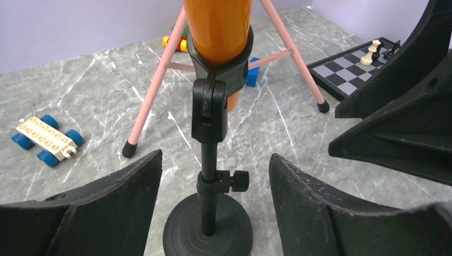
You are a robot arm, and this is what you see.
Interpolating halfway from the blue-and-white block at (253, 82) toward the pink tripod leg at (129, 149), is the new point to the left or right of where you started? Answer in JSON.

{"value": "left"}

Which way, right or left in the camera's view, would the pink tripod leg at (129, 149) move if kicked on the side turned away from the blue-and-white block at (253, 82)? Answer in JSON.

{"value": "right"}

